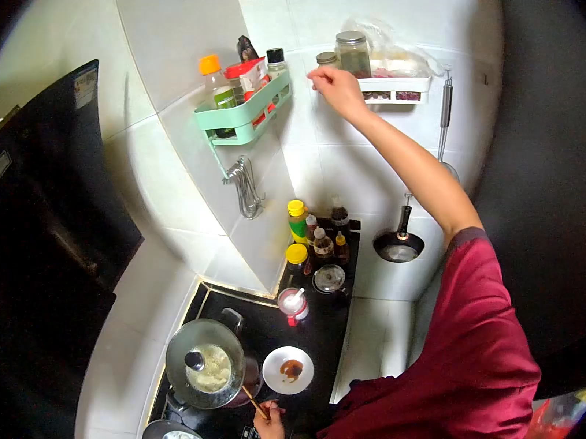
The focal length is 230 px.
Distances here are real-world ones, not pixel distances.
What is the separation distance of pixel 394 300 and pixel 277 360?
1093 millimetres

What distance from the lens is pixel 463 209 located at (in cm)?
24.4

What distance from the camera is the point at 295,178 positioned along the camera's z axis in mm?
789

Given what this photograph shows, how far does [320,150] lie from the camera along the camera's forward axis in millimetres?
688

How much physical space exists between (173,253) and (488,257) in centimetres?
84.3

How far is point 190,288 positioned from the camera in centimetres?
76.3

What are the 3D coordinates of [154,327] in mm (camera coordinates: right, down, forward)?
(-470, 365, 592)

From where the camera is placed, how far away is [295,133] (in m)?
0.651

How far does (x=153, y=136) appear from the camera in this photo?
12.21 inches

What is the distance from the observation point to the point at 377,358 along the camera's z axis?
1.136 meters

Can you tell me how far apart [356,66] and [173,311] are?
0.914 meters

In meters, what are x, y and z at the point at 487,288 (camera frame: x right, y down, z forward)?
(0.206, 0.076, 0.164)

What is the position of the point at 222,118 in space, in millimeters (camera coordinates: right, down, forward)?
(-111, -156, 314)

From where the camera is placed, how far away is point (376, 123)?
0.293 metres

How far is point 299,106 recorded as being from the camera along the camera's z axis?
58.5 centimetres
